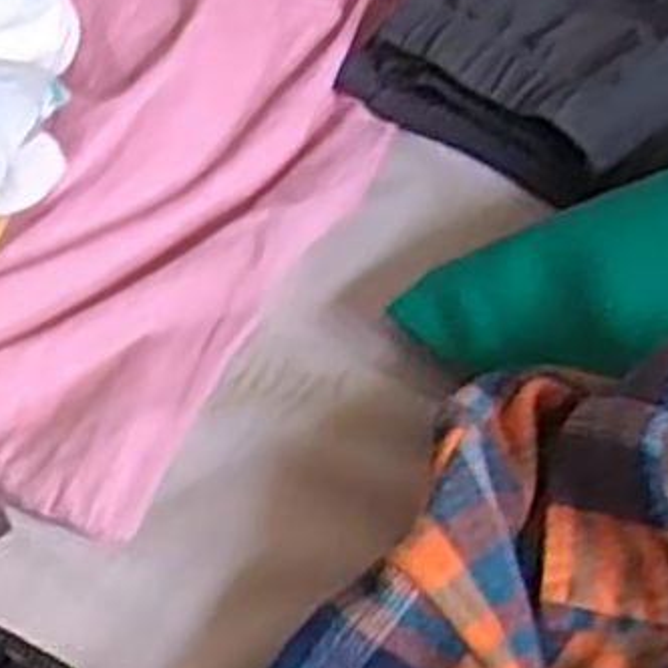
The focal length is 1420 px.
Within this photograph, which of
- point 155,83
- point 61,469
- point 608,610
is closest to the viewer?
point 608,610

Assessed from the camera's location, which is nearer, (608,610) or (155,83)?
(608,610)

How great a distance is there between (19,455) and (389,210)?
18.3 centimetres

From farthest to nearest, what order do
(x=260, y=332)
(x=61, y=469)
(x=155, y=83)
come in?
(x=155, y=83) > (x=260, y=332) > (x=61, y=469)

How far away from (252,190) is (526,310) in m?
0.124

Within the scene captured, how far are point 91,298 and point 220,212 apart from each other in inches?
2.48

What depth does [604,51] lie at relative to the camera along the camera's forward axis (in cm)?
58.7

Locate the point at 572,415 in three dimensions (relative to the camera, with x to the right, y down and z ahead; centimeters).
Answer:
(7.4, 2.5, 44.3)

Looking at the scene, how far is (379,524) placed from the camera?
46.4cm

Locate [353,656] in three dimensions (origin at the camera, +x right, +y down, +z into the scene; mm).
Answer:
(5, 92, 405)

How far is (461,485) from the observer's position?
0.420 m

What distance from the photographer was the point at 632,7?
619 millimetres

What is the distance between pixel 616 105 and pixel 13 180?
23.5cm

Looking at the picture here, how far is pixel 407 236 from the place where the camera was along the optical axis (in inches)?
21.91

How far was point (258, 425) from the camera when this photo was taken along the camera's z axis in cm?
49.1

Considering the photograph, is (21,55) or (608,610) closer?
(608,610)

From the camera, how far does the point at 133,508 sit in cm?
46.7

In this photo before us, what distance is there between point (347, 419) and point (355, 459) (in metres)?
0.017

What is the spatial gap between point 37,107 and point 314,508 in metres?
0.187

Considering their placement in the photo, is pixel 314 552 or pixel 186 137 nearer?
pixel 314 552

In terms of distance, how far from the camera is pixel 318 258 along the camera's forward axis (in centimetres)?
54.1

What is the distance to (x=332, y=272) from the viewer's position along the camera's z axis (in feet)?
1.777

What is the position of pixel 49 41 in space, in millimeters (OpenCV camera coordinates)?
(-114, -117, 569)
